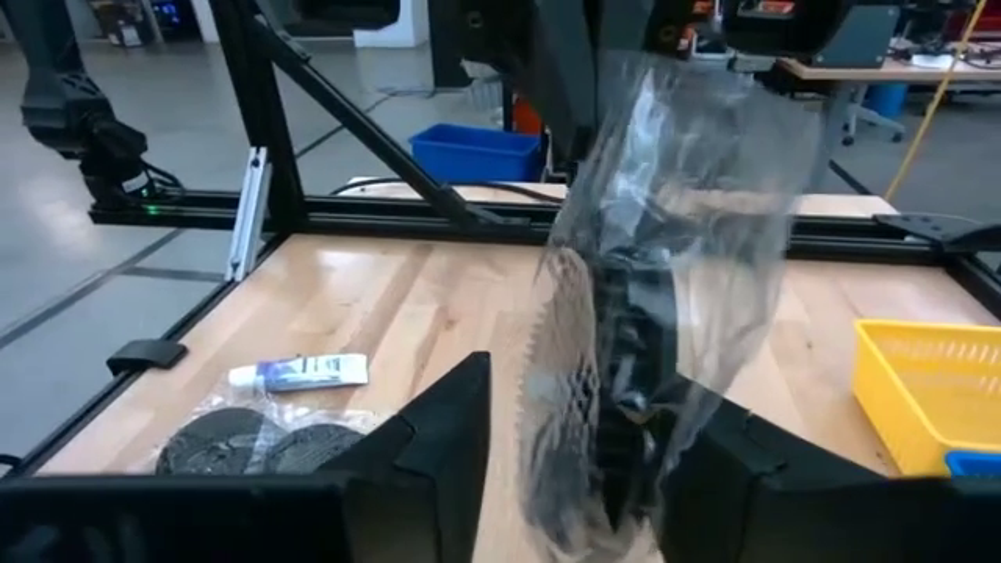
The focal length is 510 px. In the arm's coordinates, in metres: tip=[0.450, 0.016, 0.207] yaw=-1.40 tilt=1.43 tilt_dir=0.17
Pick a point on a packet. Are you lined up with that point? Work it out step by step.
Packet: pixel (626, 313)
Where the gripper would land, going straight down: below the picture
Gap right in the picture ≈ 0.009 m
Gap up in the picture ≈ -0.023 m, ignoring height (the point only appears above the landing spot because of the viewpoint)
Picture right, in the arm's axes = (cos(yaw), sin(yaw)) = (cos(-1.40), sin(-1.40)) = (0.170, -0.985)
Picture up, in the arm's axes = (-sin(yaw), cos(yaw)) = (0.985, 0.170)
Move = gap right × picture right + gap up × picture up = 0.009 × (0.170, -0.985) + (-0.023) × (0.985, 0.170) = (-0.021, -0.013) m
New position = tip + move = (0.450, 0.016) + (-0.021, -0.013) = (0.429, 0.003) m
Length of the move = √((-0.021)² + (-0.013)²) = 0.025 m
Lined up (within 0.02 m)? 0.025 ≥ 0.02, so no
